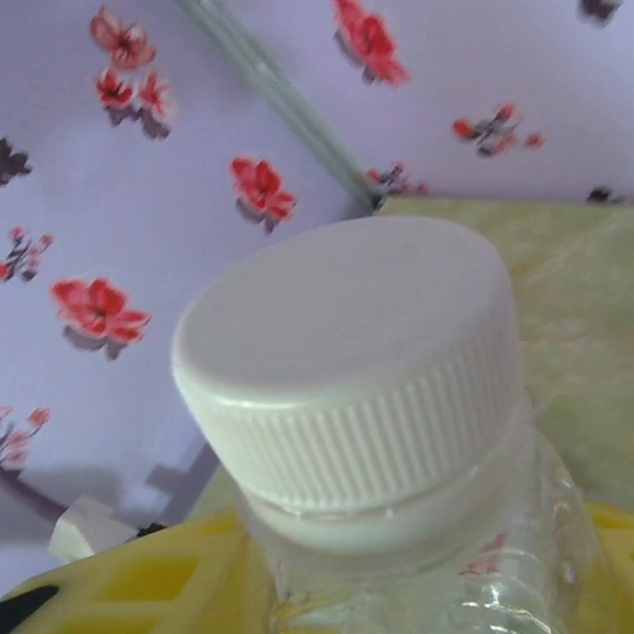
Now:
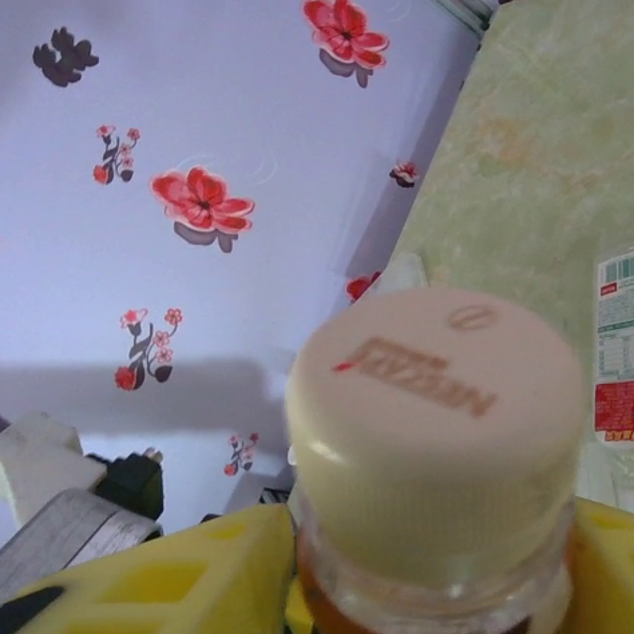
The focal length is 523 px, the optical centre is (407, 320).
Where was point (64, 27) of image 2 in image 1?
[5, 138]
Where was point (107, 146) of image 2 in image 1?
[15, 247]
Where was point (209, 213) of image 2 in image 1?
[103, 320]
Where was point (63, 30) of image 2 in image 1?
[3, 140]
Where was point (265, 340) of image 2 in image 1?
[130, 448]
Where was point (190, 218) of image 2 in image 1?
[83, 323]
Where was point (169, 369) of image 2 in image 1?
[17, 472]
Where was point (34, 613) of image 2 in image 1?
on the gripper
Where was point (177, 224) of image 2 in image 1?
[68, 327]
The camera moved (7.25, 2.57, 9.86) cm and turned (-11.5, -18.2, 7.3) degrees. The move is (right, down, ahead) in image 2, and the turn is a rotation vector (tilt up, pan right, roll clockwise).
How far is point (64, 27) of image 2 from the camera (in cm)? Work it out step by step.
Match in image 1: (5, 138)
Lens distortion: too large to triangulate
Depth ≈ 51.6 cm
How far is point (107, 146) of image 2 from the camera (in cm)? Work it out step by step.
Match in image 1: (15, 247)
Lens distortion: too large to triangulate
Depth ≈ 56.1 cm
